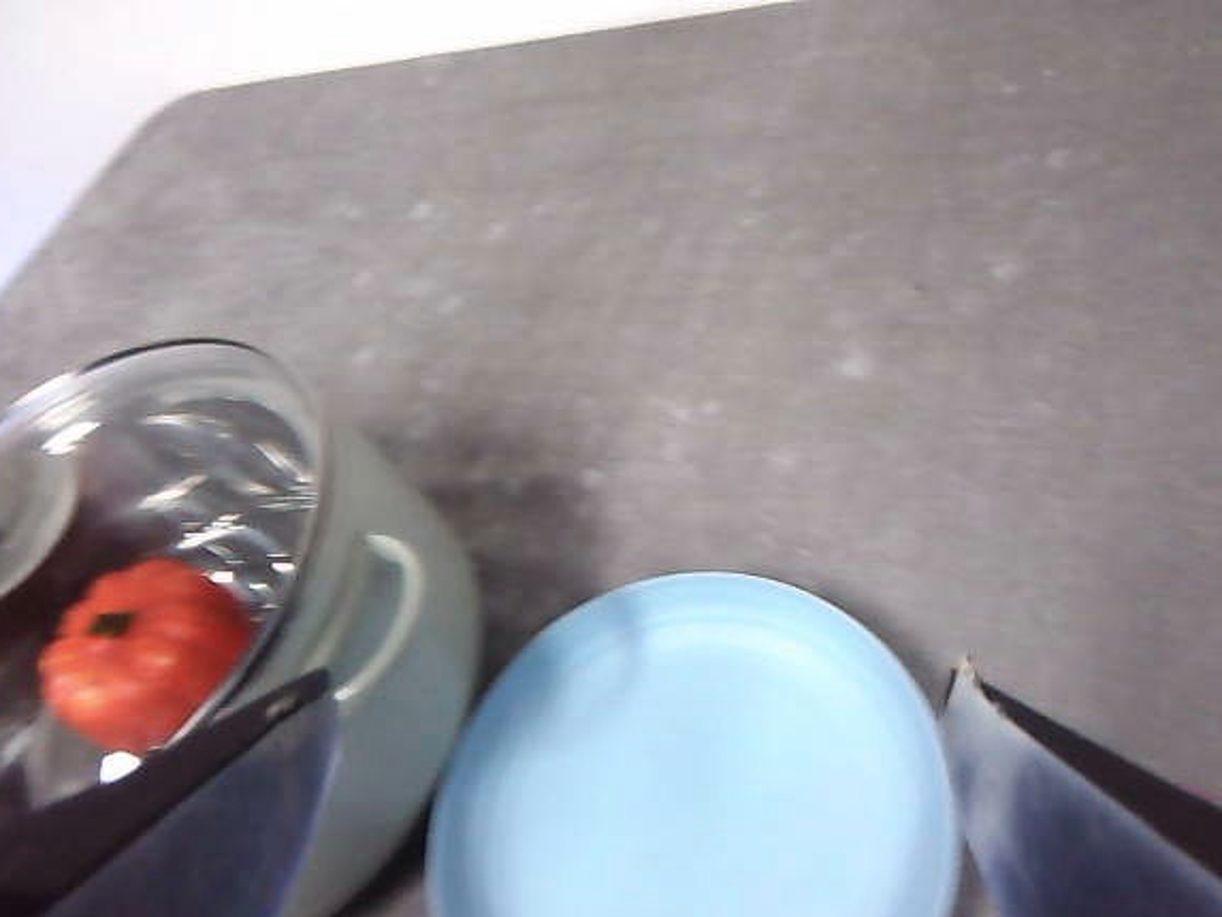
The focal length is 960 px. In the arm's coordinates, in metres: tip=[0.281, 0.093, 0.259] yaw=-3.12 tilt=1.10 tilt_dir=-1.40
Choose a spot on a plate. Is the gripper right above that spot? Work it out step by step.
Plate: at (696, 798)
Where the gripper would land: below the image
Error right in the image: about -0.047 m
Error up in the image: about 0.092 m
Image right, in the arm's axes = (cos(yaw), sin(yaw)) = (cos(-3.12), sin(-3.12)) = (-1.000, -0.022)
Image up, in the arm's axes = (-sin(yaw), cos(yaw)) = (0.022, -1.000)
Move = error right * image right + error up * image up = -0.047 * (-1.000, -0.022) + 0.092 * (0.022, -1.000) = (0.049, -0.091) m
Target = tip + move = (0.281, 0.093) + (0.049, -0.091) = (0.330, 0.002) m
Length of the move = sqrt(0.049^2 + (-0.091)^2) = 0.103 m
Lined up (within 0.02 m)? 0.103 >= 0.02, so no
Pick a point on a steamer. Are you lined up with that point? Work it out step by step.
Steamer: at (380, 638)
Where the gripper would land: below the image
Error right in the image: about -0.138 m
Error up in the image: about 0.121 m
Image right, in the arm's axes = (cos(yaw), sin(yaw)) = (cos(-3.12), sin(-3.12)) = (-1.000, -0.022)
Image up, in the arm's axes = (-sin(yaw), cos(yaw)) = (0.022, -1.000)
Move = error right * image right + error up * image up = -0.138 * (-1.000, -0.022) + 0.121 * (0.022, -1.000) = (0.141, -0.118) m
Target = tip + move = (0.281, 0.093) + (0.141, -0.118) = (0.422, -0.025) m
Length of the move = sqrt(0.141^2 + (-0.118)^2) = 0.184 m
Lined up (within 0.02 m)? 0.184 >= 0.02, so no
